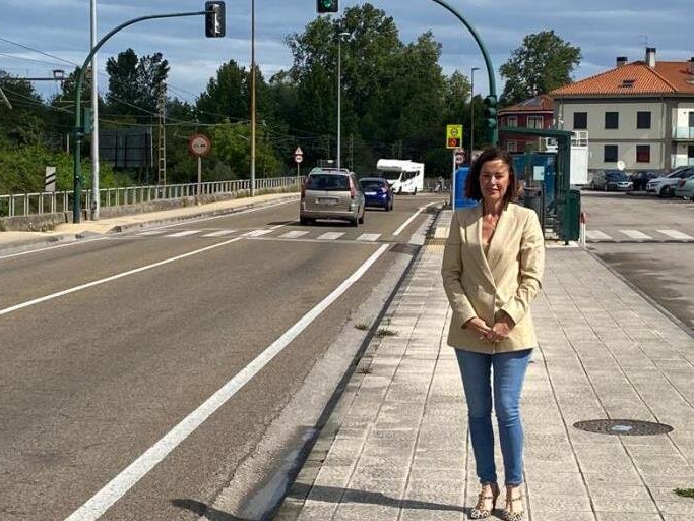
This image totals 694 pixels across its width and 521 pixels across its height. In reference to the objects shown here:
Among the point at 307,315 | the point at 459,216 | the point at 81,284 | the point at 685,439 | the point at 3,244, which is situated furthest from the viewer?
the point at 3,244

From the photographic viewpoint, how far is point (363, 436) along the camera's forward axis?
25.3ft

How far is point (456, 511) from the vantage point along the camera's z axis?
233 inches

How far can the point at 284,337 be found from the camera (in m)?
12.9

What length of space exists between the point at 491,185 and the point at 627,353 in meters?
6.05

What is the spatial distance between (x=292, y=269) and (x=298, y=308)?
6.00 meters

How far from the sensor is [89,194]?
39543 mm

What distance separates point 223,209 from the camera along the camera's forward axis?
49.7m

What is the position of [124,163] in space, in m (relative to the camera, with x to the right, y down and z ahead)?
(-11.93, -5.20, 66.34)

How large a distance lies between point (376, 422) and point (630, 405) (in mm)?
1923

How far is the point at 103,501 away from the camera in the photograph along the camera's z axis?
6369 mm

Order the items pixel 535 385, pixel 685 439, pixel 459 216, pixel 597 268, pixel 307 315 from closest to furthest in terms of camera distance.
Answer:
pixel 459 216 < pixel 685 439 < pixel 535 385 < pixel 307 315 < pixel 597 268

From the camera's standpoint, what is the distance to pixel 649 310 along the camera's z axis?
49.7 ft

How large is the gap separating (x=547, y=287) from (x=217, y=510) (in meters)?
12.3

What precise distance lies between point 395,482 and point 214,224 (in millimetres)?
32430

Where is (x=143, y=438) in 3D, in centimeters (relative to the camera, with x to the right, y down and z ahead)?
(-130, 113, 791)

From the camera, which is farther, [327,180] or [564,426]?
[327,180]

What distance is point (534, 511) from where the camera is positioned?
5.91 metres

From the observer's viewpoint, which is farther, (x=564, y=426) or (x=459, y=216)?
(x=564, y=426)

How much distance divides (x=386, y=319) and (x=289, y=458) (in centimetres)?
656

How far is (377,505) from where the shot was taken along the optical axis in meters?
6.04

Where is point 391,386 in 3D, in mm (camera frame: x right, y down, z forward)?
(346, 970, 9600)

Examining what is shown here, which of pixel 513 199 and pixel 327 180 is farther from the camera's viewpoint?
pixel 327 180
